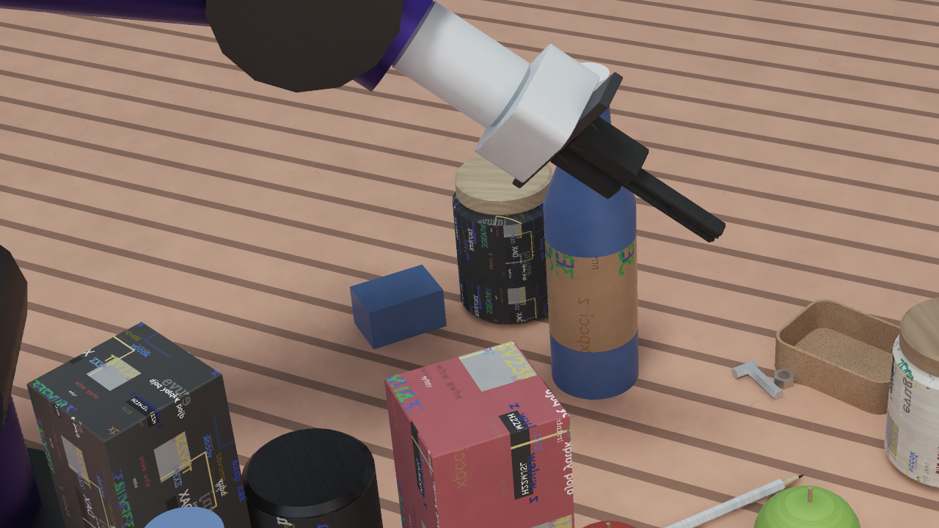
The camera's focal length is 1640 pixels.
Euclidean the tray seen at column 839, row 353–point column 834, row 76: 0.423 m
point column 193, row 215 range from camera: 1.348 m
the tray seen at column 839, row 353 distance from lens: 1.128 m
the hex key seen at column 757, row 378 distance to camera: 1.107 m
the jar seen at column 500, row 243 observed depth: 1.143 m
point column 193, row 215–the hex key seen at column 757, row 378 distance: 0.499 m
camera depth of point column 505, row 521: 0.797 m
